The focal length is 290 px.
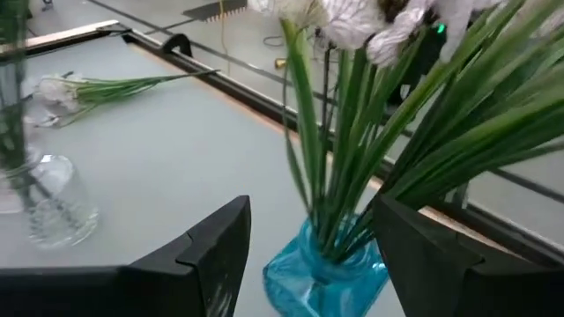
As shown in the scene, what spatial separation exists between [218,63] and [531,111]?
2933 mm

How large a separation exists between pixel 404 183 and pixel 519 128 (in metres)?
0.050

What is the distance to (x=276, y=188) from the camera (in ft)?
1.177

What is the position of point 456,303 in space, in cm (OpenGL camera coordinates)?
(3.7, -3.1, -6.2)

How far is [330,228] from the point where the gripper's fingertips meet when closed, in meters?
0.057

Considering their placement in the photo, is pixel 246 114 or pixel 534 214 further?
pixel 534 214

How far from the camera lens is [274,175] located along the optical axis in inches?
14.78

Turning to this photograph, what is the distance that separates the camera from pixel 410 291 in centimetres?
8.0

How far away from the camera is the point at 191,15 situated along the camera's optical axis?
143.38 inches

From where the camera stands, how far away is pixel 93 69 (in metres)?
0.578

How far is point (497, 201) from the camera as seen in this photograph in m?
1.504

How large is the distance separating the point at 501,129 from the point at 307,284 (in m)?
0.137

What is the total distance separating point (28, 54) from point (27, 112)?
0.251m

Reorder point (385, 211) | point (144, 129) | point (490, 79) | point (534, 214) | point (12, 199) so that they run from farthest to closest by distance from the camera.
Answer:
point (534, 214), point (144, 129), point (12, 199), point (490, 79), point (385, 211)

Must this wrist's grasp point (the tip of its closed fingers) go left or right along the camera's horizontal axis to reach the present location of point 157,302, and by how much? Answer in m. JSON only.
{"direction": "left", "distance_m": 0.030}

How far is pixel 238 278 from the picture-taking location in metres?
0.087

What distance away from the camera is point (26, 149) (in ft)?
0.810

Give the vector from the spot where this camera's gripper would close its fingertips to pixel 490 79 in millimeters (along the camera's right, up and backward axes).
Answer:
(74, 52, -7)

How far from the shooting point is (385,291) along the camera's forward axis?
10.54 inches

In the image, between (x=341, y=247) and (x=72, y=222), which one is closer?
(x=341, y=247)

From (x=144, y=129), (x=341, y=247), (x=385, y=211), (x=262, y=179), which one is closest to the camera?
(x=385, y=211)

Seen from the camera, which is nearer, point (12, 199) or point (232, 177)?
point (12, 199)

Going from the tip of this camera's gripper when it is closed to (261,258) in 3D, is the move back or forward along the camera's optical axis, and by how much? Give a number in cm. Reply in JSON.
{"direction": "forward", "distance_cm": 18.1}

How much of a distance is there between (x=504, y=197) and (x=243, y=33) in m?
3.030

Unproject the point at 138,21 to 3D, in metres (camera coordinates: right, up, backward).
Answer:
(-1.755, 1.677, -3.439)

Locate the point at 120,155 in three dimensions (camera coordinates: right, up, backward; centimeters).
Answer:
(-22.6, 0.6, -39.3)

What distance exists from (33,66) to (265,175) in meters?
0.561
